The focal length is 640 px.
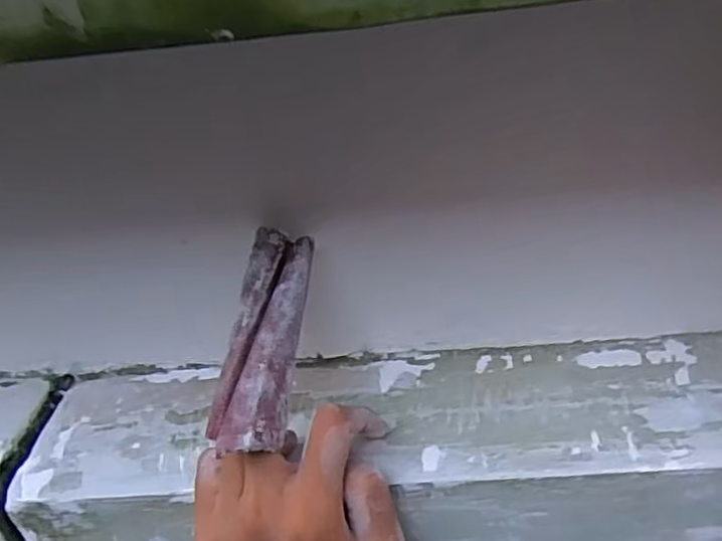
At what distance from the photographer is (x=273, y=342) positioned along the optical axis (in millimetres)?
276

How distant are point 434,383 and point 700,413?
0.415ft

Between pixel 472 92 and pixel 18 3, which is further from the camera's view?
pixel 472 92

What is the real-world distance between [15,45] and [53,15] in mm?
16

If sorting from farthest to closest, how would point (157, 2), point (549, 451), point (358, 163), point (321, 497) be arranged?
point (358, 163)
point (549, 451)
point (321, 497)
point (157, 2)

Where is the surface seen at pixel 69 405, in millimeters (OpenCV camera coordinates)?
(-164, 76, 358)

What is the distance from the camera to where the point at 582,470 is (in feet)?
0.929

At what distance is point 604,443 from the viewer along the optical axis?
0.956 feet

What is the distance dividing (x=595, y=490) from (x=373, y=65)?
0.237 metres

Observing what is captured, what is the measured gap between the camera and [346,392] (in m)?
0.340

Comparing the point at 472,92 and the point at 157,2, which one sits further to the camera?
the point at 472,92

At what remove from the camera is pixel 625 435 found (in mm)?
294

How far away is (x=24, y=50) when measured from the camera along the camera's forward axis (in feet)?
0.576

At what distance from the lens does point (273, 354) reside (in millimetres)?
274

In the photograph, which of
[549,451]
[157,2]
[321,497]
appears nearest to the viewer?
[157,2]

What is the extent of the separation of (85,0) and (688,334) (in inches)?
12.76

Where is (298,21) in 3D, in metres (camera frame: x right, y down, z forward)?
(-0.016, -0.065, 0.167)

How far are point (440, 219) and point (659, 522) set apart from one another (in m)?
0.179

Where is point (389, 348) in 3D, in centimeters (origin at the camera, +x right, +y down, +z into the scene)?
(1.6, 4.4, 35.6)

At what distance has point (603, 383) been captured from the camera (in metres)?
0.323

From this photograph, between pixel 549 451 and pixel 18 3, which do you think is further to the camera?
pixel 549 451

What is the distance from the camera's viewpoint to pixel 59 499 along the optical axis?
0.999 feet

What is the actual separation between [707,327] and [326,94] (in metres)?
0.239
